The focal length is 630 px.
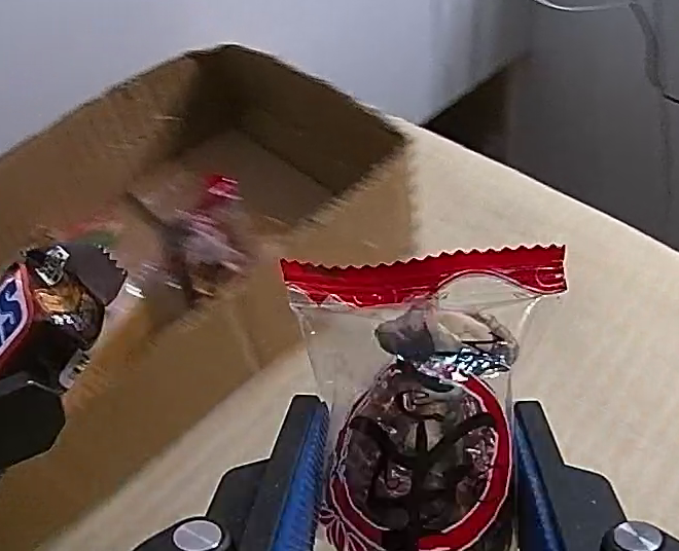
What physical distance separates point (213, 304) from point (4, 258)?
0.18 m

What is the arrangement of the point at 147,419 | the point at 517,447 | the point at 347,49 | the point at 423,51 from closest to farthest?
1. the point at 517,447
2. the point at 147,419
3. the point at 347,49
4. the point at 423,51

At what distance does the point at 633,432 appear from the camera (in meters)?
0.22

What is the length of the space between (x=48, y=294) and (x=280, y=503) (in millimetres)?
75

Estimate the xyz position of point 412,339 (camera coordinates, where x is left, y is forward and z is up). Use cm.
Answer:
(-1.3, 11.0, -1.1)

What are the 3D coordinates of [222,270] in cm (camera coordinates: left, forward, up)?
(4.8, 26.0, 0.2)

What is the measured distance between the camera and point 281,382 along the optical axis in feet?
0.86

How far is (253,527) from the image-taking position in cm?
8.2

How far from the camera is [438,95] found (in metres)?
0.59

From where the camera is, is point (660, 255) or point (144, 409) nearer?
point (144, 409)

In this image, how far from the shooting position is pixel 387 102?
21.36 inches

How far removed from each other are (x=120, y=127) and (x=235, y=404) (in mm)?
179

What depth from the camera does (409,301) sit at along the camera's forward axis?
0.382 ft

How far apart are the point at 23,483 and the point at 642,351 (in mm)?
245

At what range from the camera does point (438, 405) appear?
0.324ft

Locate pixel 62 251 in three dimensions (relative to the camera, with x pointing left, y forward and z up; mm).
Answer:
(66, 140, 5)

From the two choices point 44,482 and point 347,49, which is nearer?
point 44,482

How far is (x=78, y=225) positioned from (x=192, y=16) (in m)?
0.14

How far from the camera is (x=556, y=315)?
0.26 m

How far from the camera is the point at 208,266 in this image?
259 mm

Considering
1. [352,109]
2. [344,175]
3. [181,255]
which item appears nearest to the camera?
[181,255]

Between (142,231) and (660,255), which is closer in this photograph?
(660,255)

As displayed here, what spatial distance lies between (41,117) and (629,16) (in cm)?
51.3
